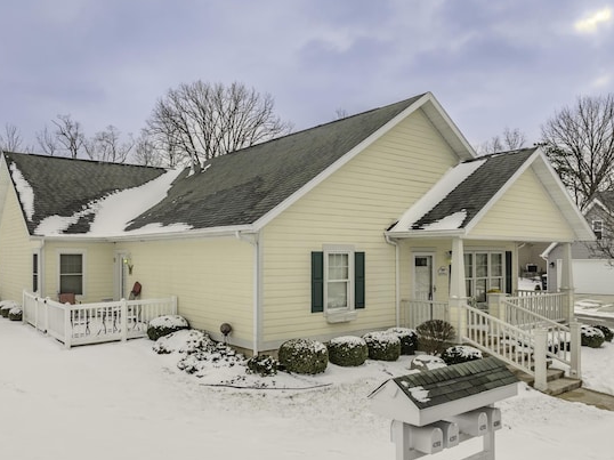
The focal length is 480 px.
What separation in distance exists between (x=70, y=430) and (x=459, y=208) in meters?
9.95

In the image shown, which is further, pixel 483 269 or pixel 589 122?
pixel 589 122

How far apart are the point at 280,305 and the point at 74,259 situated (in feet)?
30.9

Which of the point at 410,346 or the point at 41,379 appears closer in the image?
the point at 41,379

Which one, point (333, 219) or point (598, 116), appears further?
point (598, 116)

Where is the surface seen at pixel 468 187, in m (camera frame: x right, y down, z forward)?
(4.48, -1.16, 13.26)

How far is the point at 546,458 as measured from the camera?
21.3ft

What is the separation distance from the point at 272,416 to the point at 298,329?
3610 mm

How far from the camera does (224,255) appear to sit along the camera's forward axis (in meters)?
11.9

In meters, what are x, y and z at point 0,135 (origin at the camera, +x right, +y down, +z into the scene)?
(-30.93, -9.54, 48.18)

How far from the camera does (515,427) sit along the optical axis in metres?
7.78

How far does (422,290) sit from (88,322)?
927 centimetres

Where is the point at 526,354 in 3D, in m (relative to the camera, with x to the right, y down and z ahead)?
(5.52, 3.13, 11.86)

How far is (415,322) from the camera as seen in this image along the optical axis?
13177mm

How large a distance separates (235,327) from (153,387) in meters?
2.70

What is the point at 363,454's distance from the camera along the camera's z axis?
640 cm

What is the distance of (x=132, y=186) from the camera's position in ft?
67.4

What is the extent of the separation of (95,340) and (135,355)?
1833 mm

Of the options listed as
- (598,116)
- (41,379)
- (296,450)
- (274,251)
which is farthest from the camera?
(598,116)

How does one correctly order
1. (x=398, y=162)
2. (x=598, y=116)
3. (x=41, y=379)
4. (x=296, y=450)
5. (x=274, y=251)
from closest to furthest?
1. (x=296, y=450)
2. (x=41, y=379)
3. (x=274, y=251)
4. (x=398, y=162)
5. (x=598, y=116)

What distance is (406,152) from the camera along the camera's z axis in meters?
14.0

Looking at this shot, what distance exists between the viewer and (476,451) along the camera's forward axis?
6.43 meters

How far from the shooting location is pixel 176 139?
1589 inches
